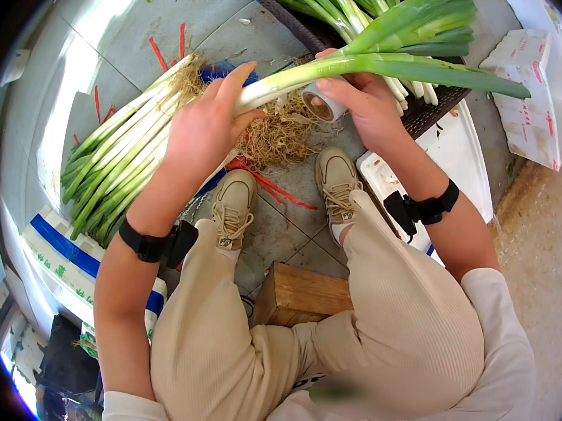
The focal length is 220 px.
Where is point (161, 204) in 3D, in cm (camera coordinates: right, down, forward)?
(-13.6, -0.8, 21.8)

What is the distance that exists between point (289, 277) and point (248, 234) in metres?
0.171

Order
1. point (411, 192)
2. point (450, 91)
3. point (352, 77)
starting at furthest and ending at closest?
1. point (450, 91)
2. point (411, 192)
3. point (352, 77)

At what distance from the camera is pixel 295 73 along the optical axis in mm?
189

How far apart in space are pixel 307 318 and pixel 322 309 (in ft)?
0.156

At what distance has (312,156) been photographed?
546mm

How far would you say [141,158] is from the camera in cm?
43.2

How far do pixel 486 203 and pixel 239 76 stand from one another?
0.997 meters

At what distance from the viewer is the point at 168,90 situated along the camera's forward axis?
0.372m

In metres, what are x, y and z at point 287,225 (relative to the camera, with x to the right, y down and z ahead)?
(0.018, 0.041, 0.609)

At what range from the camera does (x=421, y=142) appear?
51.8cm

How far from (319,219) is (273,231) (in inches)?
5.31

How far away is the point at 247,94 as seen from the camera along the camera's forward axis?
0.210 m

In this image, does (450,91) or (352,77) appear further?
(450,91)

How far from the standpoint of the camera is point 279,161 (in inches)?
20.70

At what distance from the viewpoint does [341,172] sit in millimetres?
509

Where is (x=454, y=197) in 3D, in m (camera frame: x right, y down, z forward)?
(0.223, -0.020, 0.215)

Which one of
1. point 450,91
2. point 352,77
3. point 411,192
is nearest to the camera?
point 352,77

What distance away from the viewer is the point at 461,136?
1.632 ft

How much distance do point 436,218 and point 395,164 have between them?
0.094 meters

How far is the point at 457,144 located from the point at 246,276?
826 mm

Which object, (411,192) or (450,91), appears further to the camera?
(450,91)
